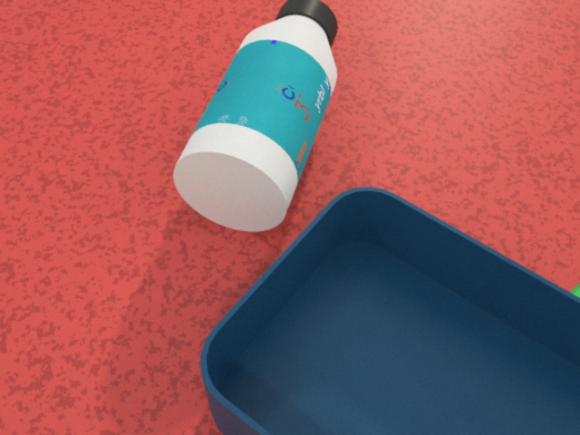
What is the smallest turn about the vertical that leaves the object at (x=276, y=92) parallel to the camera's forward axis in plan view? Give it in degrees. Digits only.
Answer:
16
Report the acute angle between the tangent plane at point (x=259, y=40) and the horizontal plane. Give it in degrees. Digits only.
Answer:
24
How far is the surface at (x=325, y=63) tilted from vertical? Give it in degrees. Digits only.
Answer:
34
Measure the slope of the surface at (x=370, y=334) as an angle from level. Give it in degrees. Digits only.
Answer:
0
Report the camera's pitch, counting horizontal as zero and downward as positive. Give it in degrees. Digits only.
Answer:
54
